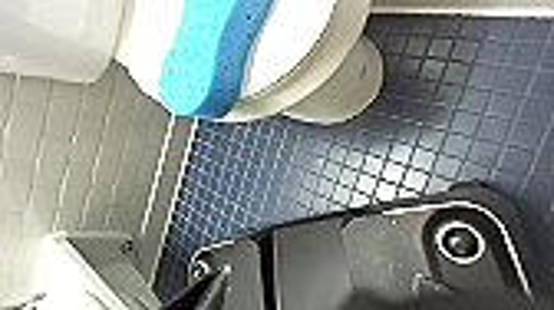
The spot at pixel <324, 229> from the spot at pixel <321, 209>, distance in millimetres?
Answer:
211 millimeters
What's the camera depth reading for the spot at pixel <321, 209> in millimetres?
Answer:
807 millimeters
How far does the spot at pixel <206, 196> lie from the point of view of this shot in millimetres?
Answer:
1053 millimeters
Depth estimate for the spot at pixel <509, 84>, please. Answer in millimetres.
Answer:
597 millimeters
